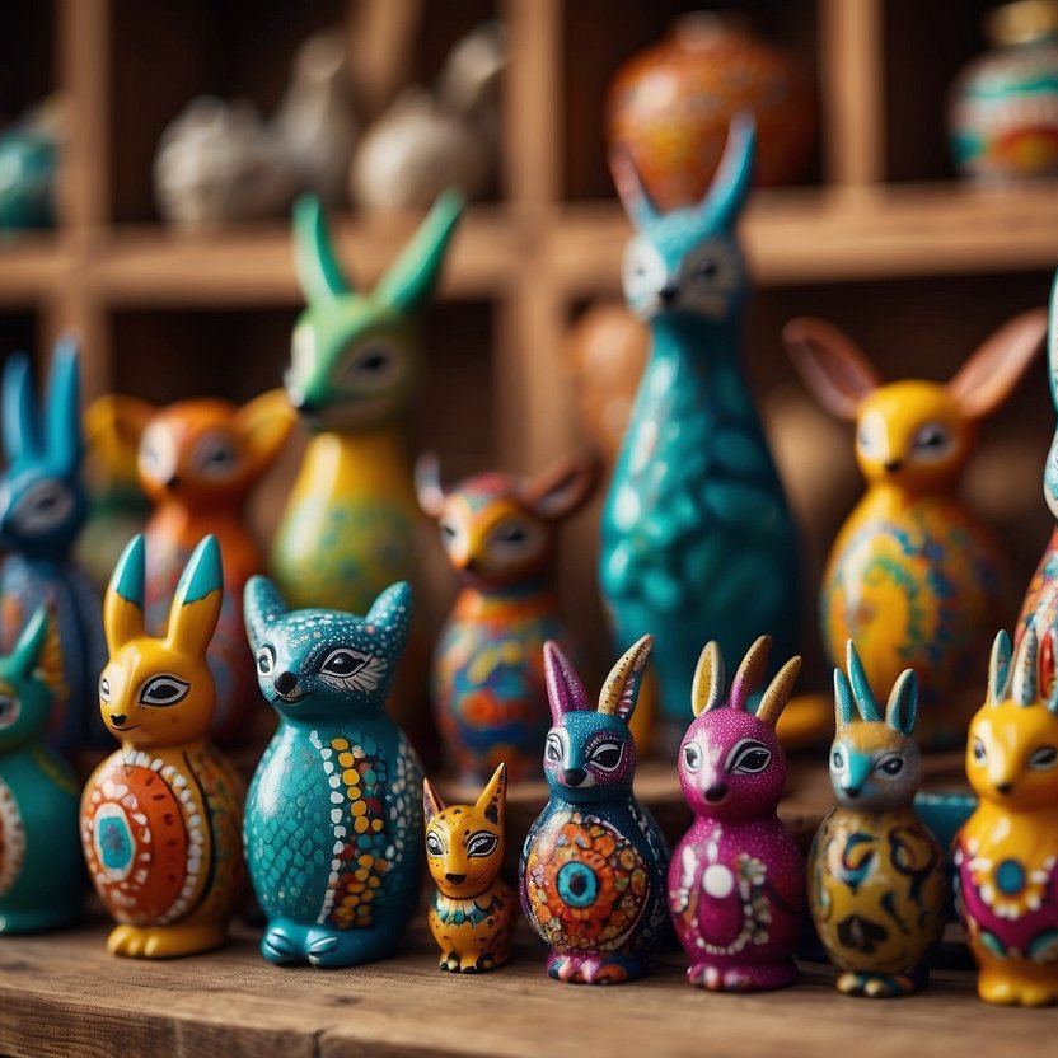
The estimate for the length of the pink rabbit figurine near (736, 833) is 10 cm.
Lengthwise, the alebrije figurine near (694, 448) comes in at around 20 cm.
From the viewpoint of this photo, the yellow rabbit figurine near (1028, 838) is 76 cm away.
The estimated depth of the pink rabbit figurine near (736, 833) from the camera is 79 cm.
